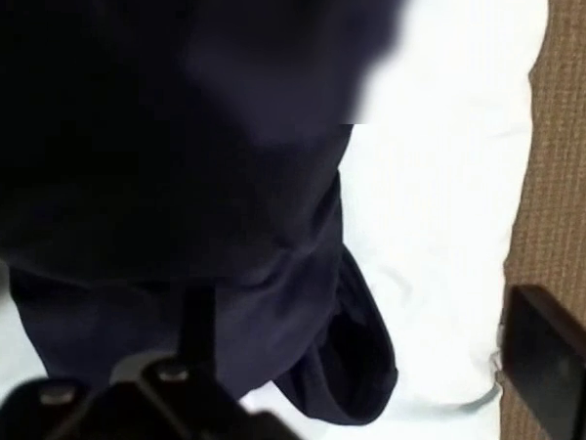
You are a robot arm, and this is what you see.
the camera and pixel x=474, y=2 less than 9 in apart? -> no
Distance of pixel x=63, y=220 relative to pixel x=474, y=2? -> 9.3 in
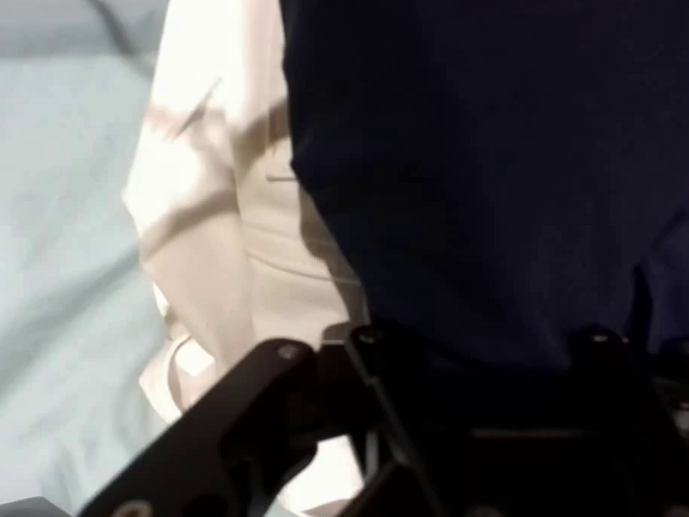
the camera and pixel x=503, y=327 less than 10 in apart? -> yes
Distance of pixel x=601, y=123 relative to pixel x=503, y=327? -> 1.9 in
